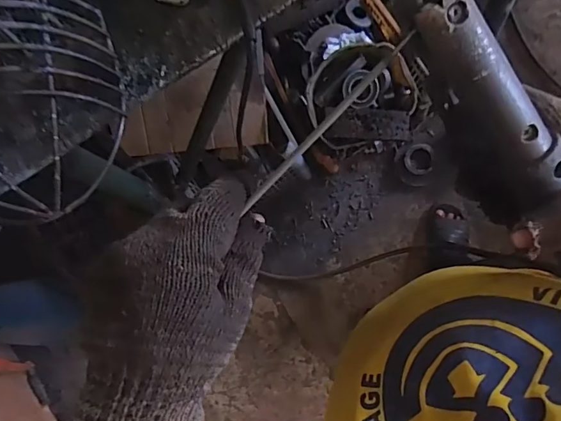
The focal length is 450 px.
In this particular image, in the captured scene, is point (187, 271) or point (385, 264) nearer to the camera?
point (187, 271)

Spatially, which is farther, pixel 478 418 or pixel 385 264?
pixel 385 264

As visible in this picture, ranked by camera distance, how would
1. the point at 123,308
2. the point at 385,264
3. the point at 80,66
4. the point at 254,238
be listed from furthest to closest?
the point at 385,264, the point at 80,66, the point at 254,238, the point at 123,308

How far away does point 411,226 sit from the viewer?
4.233 feet

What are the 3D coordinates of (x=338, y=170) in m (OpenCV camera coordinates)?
(0.168, -0.103, 1.307)

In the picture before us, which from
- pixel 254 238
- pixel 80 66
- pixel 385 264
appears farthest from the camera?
pixel 385 264

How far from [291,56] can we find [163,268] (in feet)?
3.728

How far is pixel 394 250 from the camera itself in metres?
1.279

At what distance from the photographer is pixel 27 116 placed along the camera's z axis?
0.516 m

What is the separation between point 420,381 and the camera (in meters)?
0.275

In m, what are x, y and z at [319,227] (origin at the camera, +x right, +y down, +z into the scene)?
(0.117, 0.060, 1.328)

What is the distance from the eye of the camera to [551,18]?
1.283 metres

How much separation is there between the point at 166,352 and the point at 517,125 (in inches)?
8.30

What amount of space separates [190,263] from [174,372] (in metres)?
0.057

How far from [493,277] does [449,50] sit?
0.615 feet

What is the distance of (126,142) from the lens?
3.724ft

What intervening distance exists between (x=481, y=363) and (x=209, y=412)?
3.939 ft

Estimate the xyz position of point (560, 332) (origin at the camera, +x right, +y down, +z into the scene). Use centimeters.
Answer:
(16.9, 7.4, 25.5)

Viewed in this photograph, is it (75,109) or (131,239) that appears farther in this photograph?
(75,109)

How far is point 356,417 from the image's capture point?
284 mm

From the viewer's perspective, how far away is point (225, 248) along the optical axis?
0.245m

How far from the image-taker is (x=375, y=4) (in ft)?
4.131

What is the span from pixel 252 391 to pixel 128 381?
115.5cm
